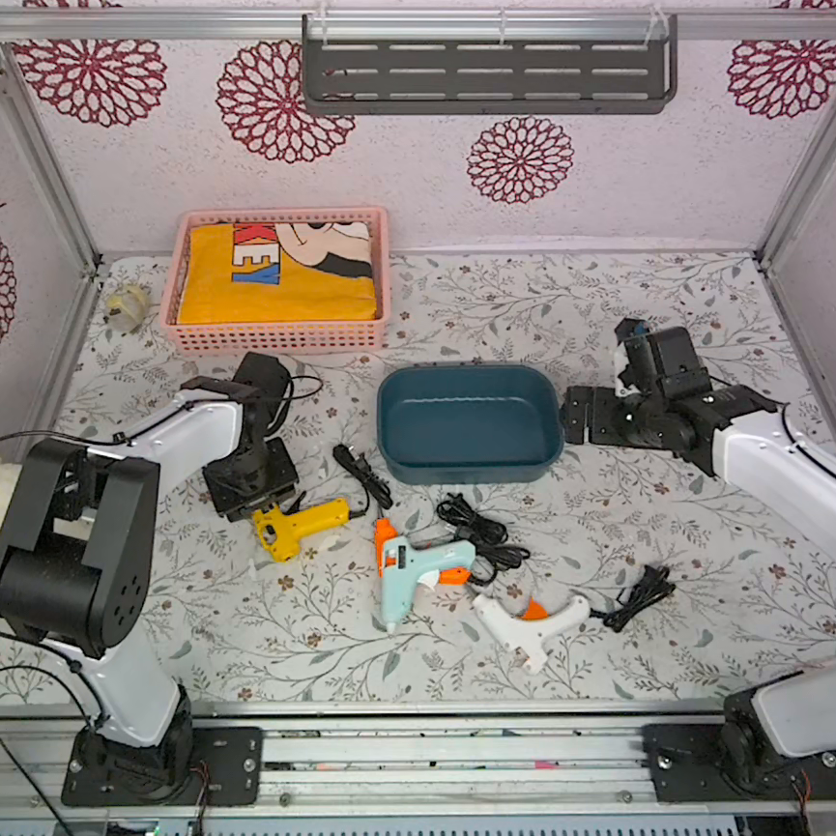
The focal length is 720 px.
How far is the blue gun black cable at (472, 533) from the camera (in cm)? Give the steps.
Real size ≈ 11.6 cm
Endpoints: (442, 497), (503, 569)
Size in pixels = √((503 - 442)² + (569 - 497)²) = 94 px
Distance from the camera = focal length × real size / size in pixels = 720 × 11.6 / 94 = 88.9 cm
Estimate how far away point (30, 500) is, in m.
0.97
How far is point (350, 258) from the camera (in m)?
1.15
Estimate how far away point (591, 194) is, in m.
1.20
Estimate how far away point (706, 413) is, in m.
0.63
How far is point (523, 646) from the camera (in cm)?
82.2
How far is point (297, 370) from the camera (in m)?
1.09
